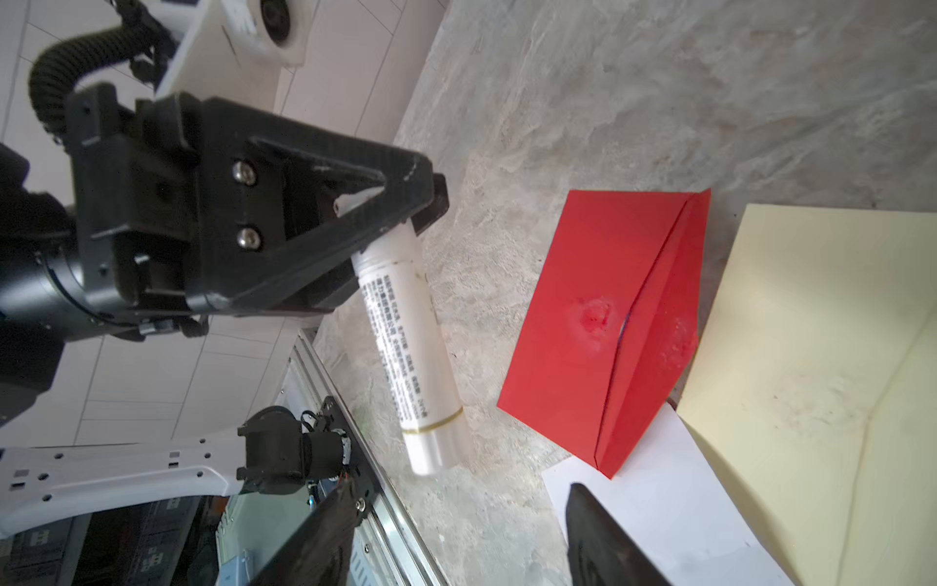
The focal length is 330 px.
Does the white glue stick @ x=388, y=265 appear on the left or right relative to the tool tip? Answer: left
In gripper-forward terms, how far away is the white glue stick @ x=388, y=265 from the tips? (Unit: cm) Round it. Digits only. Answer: 5
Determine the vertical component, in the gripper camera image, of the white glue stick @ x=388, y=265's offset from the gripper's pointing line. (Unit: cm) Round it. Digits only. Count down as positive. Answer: -5
